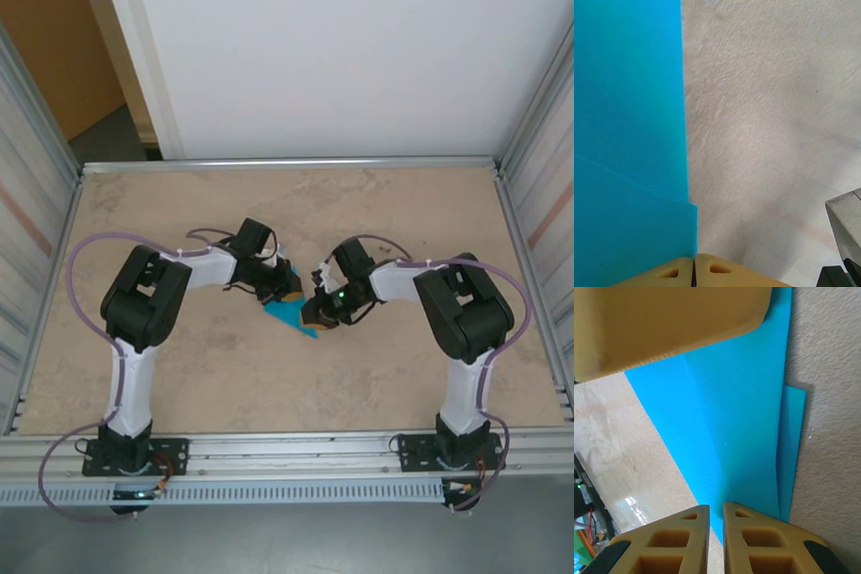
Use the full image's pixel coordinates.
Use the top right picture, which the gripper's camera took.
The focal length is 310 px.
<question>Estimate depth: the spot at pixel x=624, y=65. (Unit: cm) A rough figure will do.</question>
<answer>Its depth is about 5 cm.</answer>
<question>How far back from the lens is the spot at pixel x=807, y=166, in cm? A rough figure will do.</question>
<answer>I'd estimate 15 cm.</answer>
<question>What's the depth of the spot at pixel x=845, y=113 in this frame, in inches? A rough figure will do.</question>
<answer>The depth is 7 in.</answer>
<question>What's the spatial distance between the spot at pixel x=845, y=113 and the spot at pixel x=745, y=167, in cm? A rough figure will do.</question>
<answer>Estimated: 9 cm.</answer>
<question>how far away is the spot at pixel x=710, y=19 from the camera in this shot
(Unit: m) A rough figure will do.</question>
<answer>Estimated at 0.07 m.</answer>
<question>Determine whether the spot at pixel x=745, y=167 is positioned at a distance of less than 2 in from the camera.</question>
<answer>No</answer>
